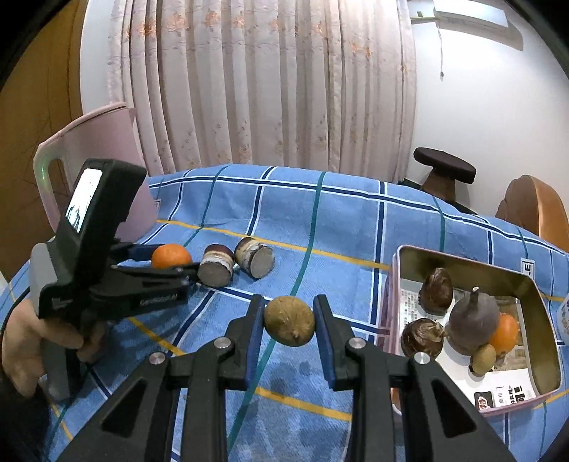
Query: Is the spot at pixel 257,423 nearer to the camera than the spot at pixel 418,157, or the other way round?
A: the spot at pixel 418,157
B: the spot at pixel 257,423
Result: B
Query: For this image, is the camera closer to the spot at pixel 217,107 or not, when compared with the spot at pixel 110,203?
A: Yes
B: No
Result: B
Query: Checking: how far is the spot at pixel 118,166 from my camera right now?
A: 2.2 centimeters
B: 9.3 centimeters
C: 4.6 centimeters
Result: B
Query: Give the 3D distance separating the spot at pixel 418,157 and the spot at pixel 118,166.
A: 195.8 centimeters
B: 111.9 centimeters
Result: A
